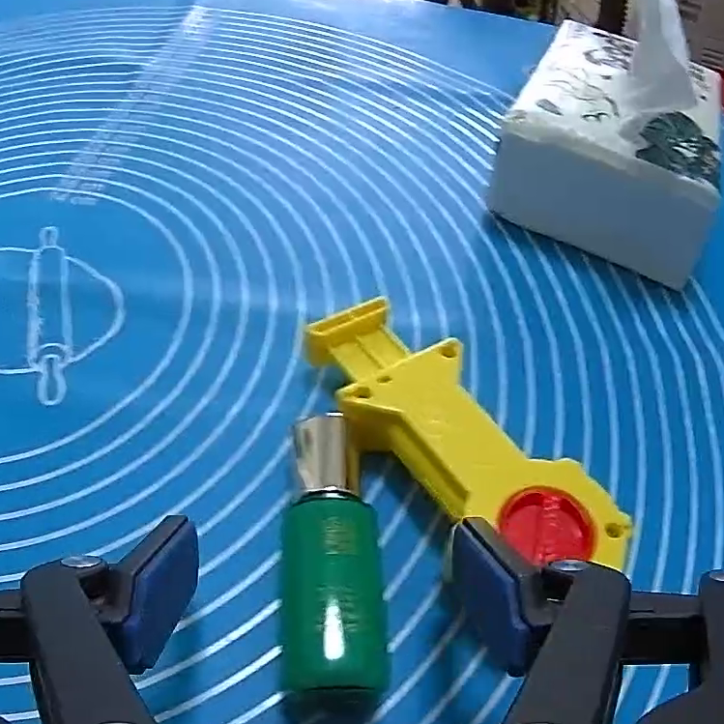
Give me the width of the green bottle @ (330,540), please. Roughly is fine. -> 24 mm.
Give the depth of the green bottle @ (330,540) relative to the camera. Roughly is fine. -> 167 mm.
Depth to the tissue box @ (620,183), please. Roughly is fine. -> 249 mm.
